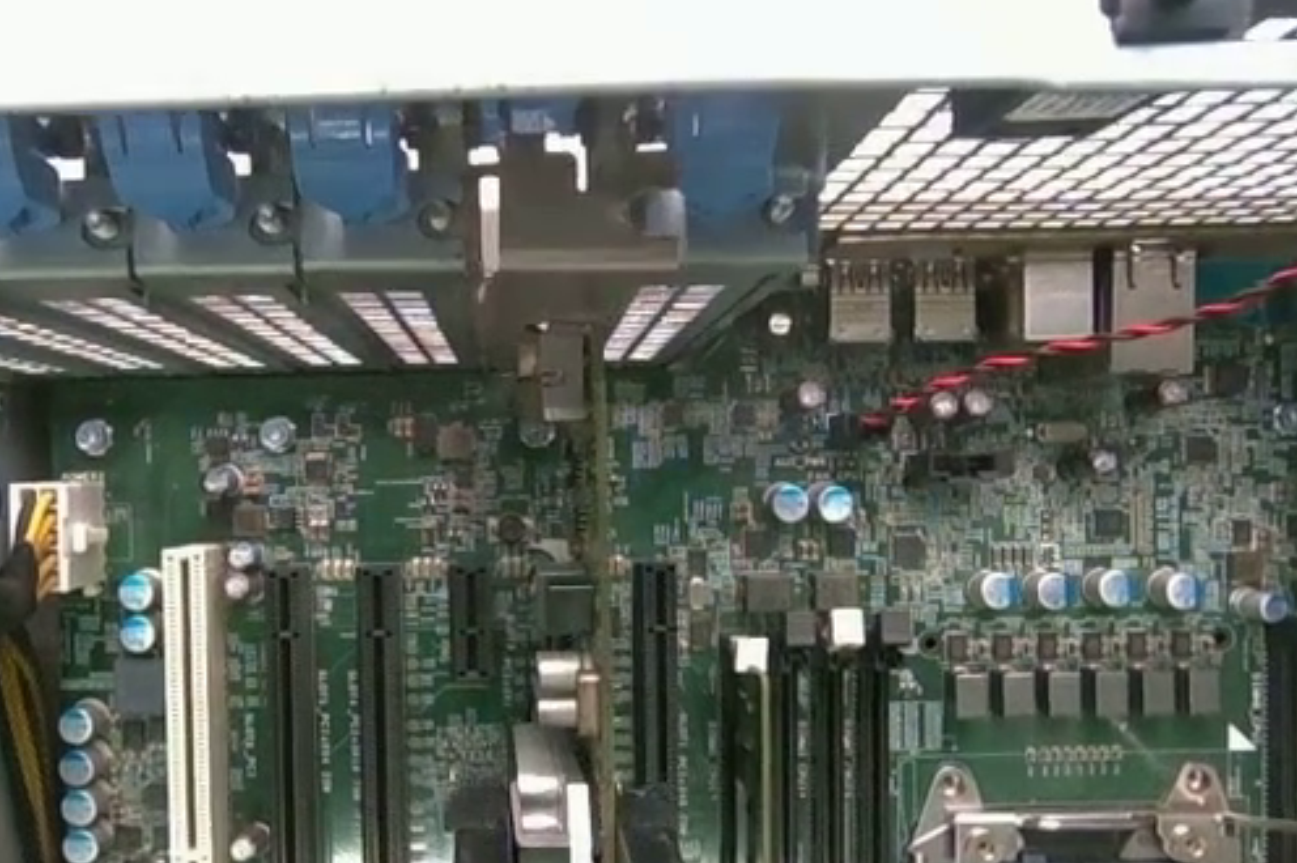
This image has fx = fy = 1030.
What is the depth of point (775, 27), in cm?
8.2
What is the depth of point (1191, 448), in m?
0.230
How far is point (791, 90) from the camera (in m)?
0.084
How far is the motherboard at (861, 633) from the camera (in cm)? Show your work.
Physical size ≈ 26.6 cm
Endpoints: (110, 574), (1280, 666)
Size in the image = √((1280 − 110)² + (666 − 574)²) = 1174 px
Distance from the camera = focal length × physical size ÷ size in the image = 1030 × 26.6 ÷ 1174 = 23.3 cm
